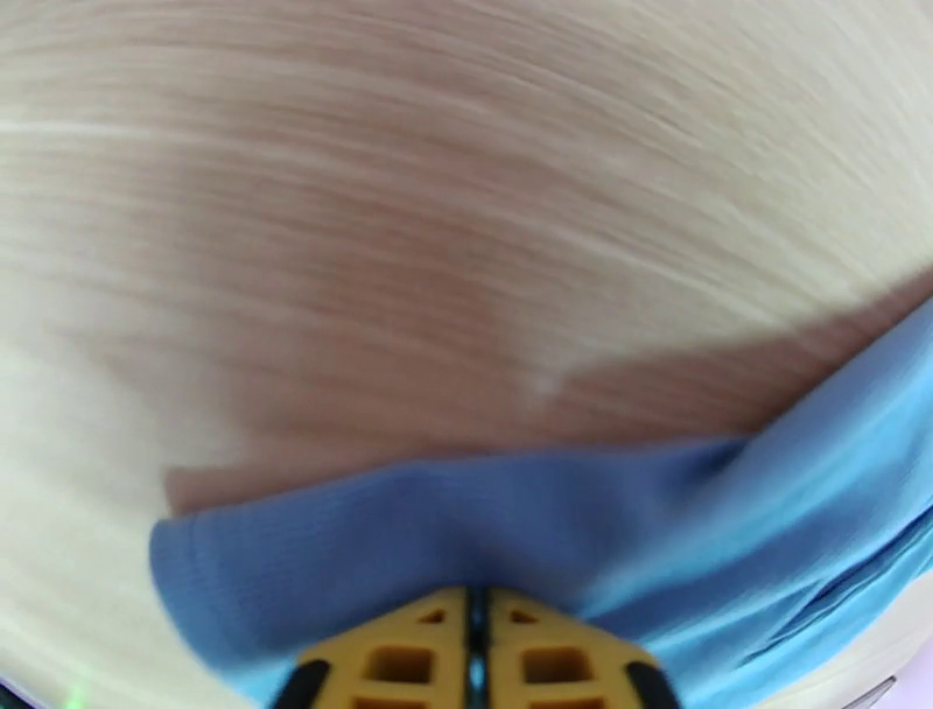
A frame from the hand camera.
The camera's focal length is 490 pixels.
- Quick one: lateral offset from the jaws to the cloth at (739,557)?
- 6.2 cm to the right
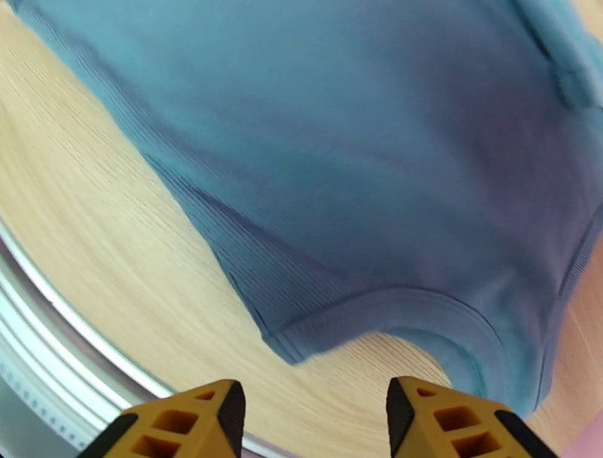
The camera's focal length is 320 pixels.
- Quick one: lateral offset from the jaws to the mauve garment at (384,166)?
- 2.6 cm to the right
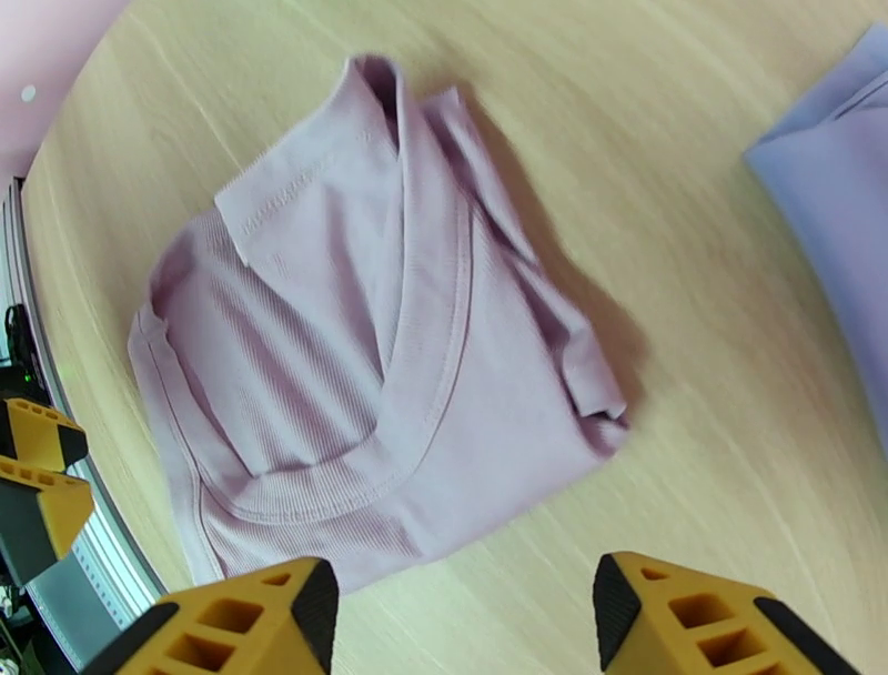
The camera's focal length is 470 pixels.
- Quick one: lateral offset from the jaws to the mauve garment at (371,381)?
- 3.9 cm to the left
